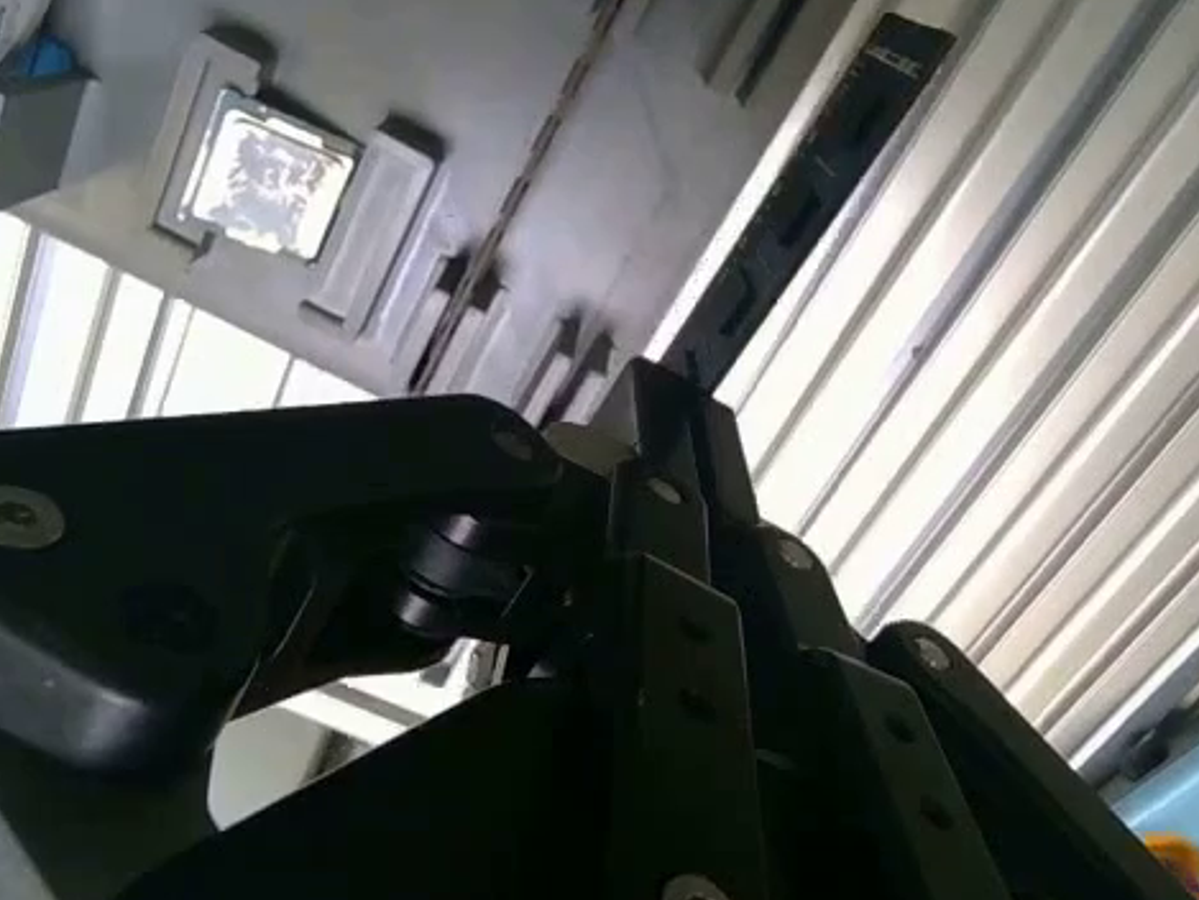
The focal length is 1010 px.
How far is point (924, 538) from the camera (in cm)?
32.2
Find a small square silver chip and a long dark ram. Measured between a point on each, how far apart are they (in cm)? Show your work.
Small square silver chip: at (264, 167), depth ~ 25.6 cm
Long dark ram: at (827, 167), depth ~ 14.1 cm
Offset in the image plane ~ 12.5 cm
Depth offset = 25.6 - 14.1 = 11.5 cm
Distance = sqrt(offset in the image plane**2 + depth offset**2) = sqrt(12.5**2 + 11.5**2) = 17.0 cm
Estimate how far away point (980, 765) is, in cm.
10.0
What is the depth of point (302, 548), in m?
0.088
